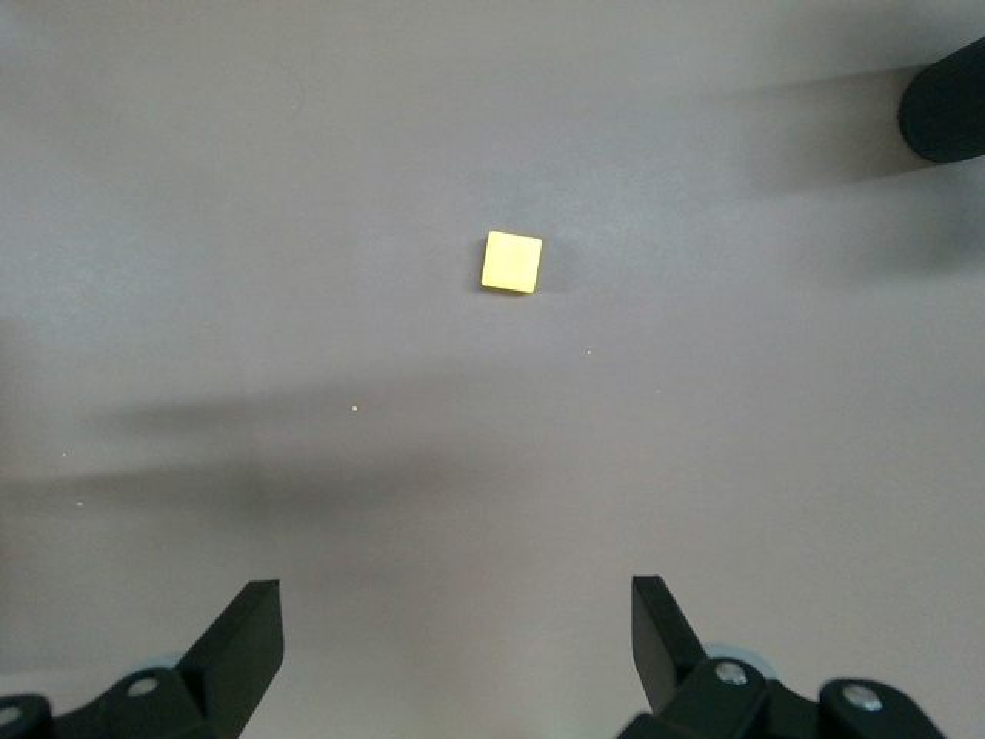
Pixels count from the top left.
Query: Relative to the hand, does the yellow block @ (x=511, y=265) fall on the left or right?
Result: To center on the yellow block @ (x=511, y=265), the arm must translate right.
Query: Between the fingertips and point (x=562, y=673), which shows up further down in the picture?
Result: Point (x=562, y=673) is further down in the picture.
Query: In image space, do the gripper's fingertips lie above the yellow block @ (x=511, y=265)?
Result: No.
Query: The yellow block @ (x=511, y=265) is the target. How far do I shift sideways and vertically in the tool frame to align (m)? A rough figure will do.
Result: Aligning the claw with the yellow block @ (x=511, y=265) in the gripper's frame takes 0.03 m right and 0.11 m up.
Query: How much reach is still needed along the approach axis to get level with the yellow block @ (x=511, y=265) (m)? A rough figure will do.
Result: Projected onto the approach axis, the distance from the fingertips to the yellow block @ (x=511, y=265) comes to 0.39 m.
